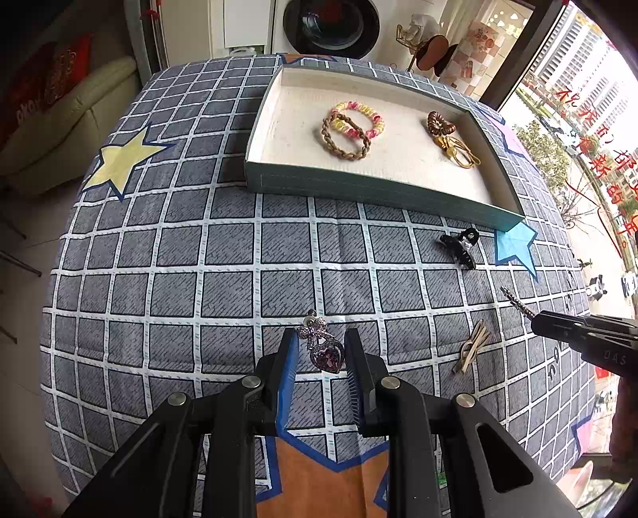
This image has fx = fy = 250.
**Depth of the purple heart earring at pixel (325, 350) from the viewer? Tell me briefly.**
12.6 centimetres, roughly.

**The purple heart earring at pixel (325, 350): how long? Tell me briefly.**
My estimate is 3.4 centimetres.

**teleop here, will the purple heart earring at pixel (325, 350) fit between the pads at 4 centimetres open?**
yep

